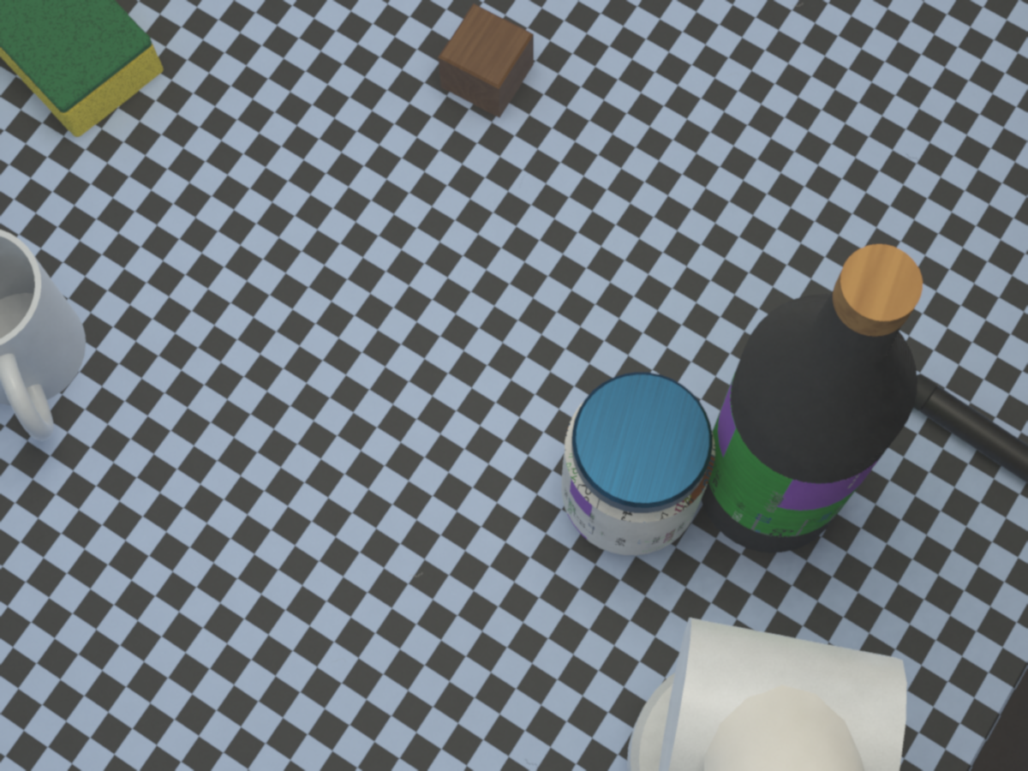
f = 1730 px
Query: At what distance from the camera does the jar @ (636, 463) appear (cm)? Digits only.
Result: 82
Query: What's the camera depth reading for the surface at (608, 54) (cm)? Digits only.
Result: 100
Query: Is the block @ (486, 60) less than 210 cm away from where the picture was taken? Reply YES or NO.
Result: YES
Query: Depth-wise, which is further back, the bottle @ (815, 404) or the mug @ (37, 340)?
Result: mug
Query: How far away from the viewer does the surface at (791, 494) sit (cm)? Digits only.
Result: 79
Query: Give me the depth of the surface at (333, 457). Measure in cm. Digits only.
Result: 93
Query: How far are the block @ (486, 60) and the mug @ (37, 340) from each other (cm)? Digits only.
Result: 29
